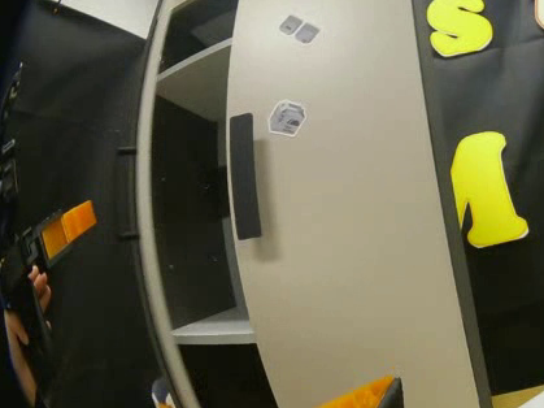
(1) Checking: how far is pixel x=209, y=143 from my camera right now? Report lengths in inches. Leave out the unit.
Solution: 39.6
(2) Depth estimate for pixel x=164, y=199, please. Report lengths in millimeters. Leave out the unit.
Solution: 822
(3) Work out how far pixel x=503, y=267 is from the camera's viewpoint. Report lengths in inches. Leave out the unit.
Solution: 32.8
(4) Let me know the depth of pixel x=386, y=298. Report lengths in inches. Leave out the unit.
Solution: 15.7
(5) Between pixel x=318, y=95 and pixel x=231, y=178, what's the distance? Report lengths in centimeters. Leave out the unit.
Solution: 14.2
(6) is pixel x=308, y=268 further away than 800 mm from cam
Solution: no
